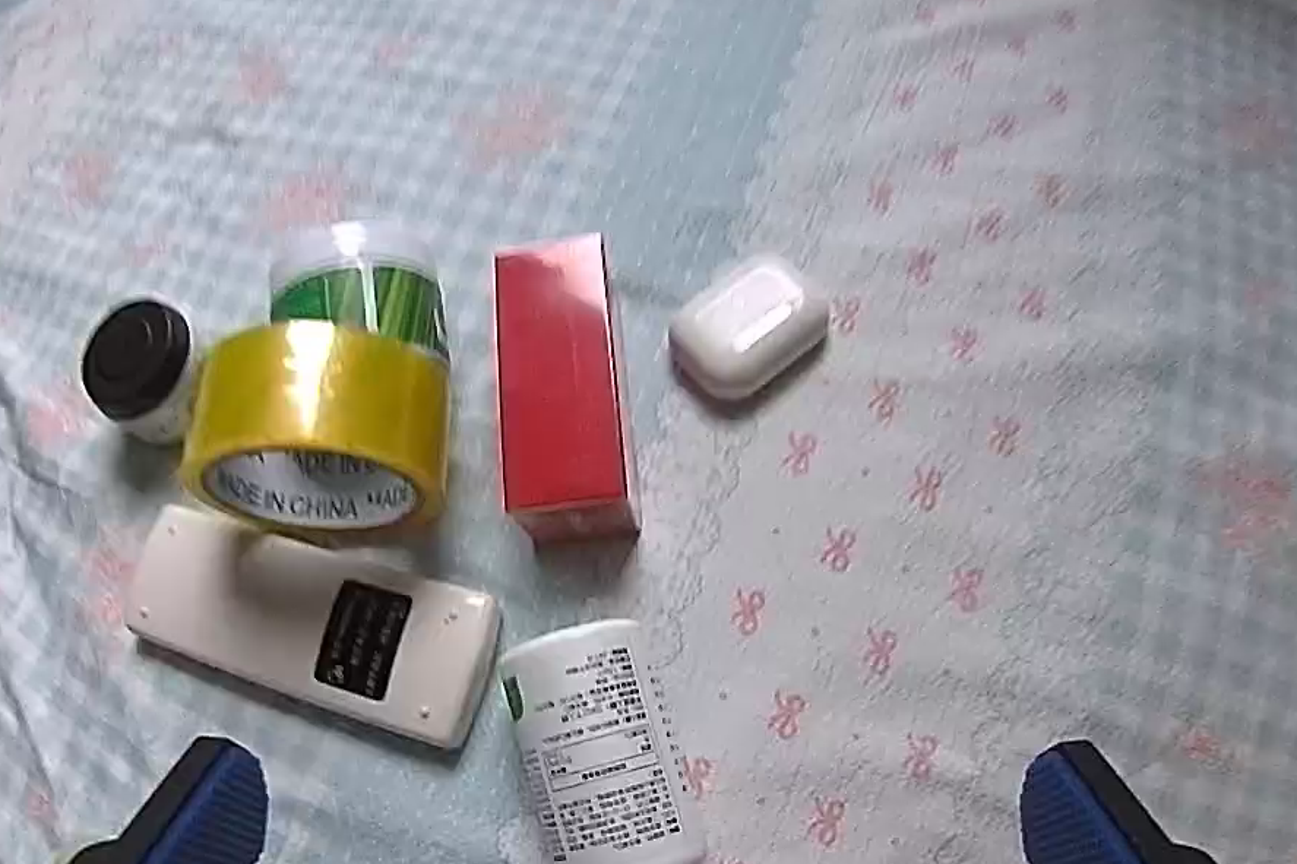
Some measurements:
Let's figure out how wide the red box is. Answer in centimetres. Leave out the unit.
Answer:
4.3
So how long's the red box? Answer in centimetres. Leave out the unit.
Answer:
11.1
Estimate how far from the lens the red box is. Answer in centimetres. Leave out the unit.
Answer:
30.1
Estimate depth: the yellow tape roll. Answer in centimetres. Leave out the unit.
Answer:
26.7
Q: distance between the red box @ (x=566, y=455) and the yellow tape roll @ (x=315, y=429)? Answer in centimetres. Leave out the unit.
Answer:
8.4
